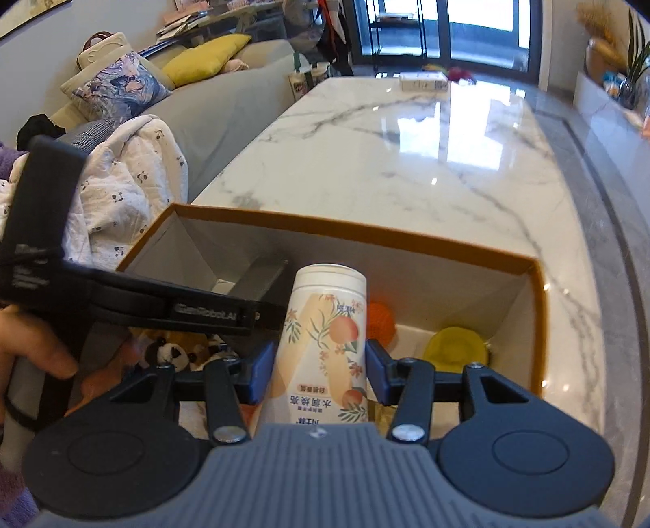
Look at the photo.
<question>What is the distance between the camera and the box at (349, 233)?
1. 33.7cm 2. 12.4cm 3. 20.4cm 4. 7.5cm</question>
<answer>3.</answer>
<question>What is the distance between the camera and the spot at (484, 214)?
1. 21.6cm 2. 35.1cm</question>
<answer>2.</answer>
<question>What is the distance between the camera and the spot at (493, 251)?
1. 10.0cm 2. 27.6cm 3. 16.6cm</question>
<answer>3.</answer>
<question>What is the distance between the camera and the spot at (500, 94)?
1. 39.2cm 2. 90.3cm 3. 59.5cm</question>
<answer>3.</answer>
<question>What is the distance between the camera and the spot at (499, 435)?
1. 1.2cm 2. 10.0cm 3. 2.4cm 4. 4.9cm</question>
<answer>4.</answer>
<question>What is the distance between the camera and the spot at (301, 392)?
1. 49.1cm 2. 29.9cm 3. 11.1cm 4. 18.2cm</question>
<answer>3.</answer>
